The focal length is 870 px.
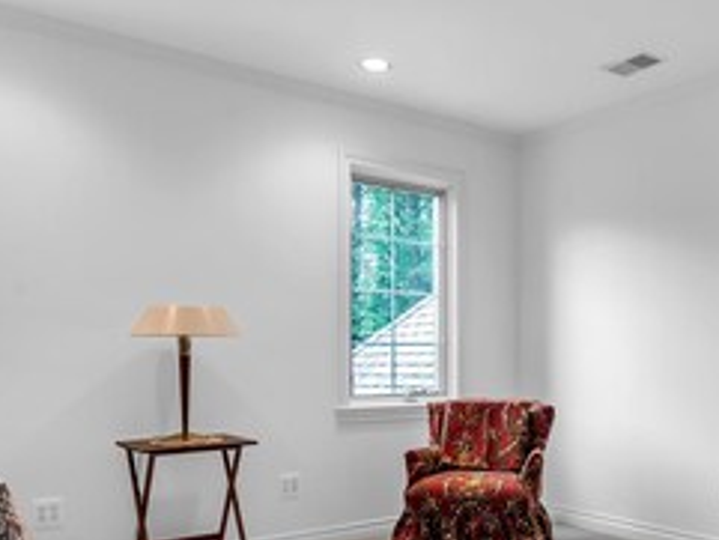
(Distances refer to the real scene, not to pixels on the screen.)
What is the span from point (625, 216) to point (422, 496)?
200cm

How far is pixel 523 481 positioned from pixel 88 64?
286 cm

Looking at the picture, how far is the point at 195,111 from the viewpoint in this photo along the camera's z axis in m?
4.62

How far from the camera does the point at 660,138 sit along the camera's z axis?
4731 mm

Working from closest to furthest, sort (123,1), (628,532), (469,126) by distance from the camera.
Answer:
(123,1) → (628,532) → (469,126)

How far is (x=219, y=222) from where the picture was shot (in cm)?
463

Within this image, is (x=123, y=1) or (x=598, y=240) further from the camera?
(x=598, y=240)

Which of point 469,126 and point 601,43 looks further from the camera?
point 469,126

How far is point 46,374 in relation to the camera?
4.11 meters

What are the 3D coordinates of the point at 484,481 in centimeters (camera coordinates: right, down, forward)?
(65, 108, 428)

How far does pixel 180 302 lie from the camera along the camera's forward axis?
4491mm

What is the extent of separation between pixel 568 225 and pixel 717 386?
59.2 inches

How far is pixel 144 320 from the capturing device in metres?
4.01

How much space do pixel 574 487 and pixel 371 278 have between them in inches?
70.3

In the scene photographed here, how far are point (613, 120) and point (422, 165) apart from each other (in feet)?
3.86

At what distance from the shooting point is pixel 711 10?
3.64 metres

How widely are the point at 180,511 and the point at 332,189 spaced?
6.19ft

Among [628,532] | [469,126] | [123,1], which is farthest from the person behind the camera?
[469,126]

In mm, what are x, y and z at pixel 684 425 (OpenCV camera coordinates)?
(1760, 837, 4412)

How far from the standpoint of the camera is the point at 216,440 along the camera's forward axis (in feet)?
13.4

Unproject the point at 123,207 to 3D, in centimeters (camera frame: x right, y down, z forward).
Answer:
(-106, -27, 437)

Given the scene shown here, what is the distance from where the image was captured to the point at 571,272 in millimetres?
5277

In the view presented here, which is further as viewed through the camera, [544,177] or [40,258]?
[544,177]
